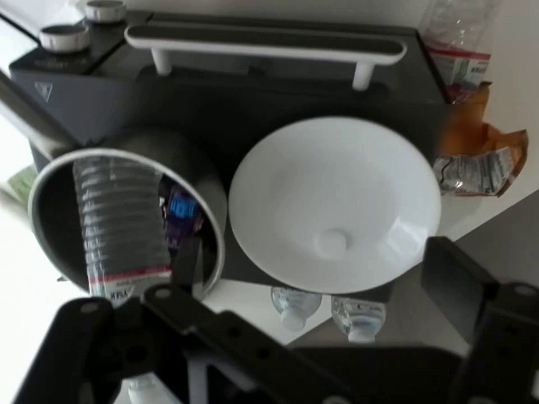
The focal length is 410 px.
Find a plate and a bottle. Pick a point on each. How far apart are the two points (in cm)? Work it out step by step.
Plate: pixel (334, 194), depth ≈ 34.2 cm
Bottle: pixel (359, 315), depth ≈ 46.9 cm
Difference in the image plane ≈ 14.6 cm
Depth difference = 46.9 − 34.2 = 12.7 cm
Straight-line distance = √(difference in the image plane² + depth difference²) = √(14.6² + 12.7²) = 19.4 cm
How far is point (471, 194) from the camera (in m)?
0.473
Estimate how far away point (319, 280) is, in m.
0.380
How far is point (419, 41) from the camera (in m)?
0.420
